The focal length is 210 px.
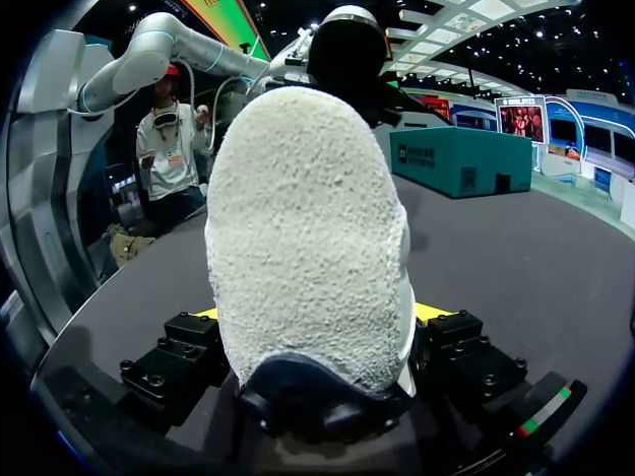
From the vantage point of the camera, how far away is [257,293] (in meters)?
0.057

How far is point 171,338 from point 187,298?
0.137m

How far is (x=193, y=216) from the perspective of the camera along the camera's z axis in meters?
0.510

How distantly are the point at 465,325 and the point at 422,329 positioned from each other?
19mm

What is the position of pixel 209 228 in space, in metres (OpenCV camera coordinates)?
(-0.035, -0.003, 0.064)

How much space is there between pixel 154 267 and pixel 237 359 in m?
0.294

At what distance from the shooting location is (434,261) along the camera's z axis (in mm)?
188

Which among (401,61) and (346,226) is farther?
(401,61)

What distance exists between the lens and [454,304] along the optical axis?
0.132m

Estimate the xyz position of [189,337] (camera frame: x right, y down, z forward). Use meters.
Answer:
(-0.049, 0.039, 0.066)

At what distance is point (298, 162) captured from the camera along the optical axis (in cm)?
5.5

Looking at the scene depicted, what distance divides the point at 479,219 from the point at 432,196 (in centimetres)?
14.5

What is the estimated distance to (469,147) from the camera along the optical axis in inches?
12.08

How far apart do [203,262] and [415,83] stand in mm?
6915

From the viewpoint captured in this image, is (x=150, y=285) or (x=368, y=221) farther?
(x=150, y=285)

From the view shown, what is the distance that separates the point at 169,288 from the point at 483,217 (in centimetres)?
43.4

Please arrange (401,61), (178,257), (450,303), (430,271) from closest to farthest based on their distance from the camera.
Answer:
(450,303)
(430,271)
(178,257)
(401,61)

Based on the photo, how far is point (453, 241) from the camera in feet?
0.705

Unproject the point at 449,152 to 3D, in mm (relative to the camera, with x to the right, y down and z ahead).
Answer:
(254, -161, 334)

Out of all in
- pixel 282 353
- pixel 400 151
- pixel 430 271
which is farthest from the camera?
pixel 400 151

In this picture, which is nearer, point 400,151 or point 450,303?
point 450,303

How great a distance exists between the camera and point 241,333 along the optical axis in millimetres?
58

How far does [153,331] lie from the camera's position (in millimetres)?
137
